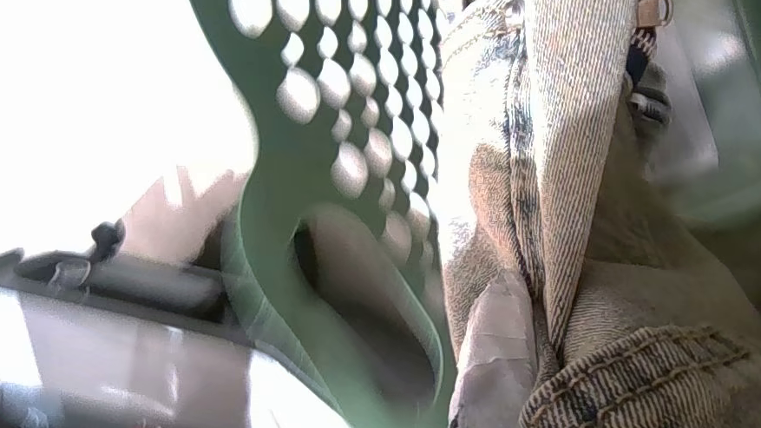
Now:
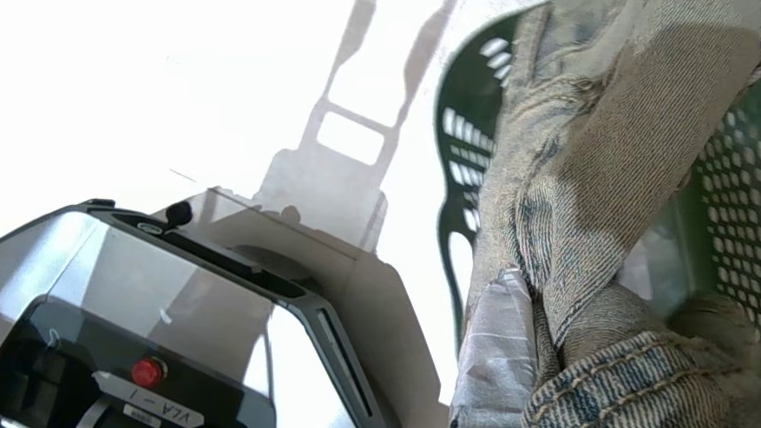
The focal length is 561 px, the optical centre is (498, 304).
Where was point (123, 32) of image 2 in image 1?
out of view
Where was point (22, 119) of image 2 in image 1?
out of view
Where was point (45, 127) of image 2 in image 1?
out of view
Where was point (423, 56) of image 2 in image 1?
out of view
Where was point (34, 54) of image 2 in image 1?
out of view
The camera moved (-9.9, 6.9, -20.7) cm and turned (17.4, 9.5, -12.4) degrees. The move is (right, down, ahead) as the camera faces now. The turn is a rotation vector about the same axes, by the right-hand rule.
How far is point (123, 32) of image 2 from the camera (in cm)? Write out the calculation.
In image 1: out of view, so can't triangulate
Estimated depth ≈ 73.0 cm
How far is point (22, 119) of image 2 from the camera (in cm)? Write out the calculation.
In image 1: out of view, so can't triangulate
Estimated depth ≈ 76.4 cm
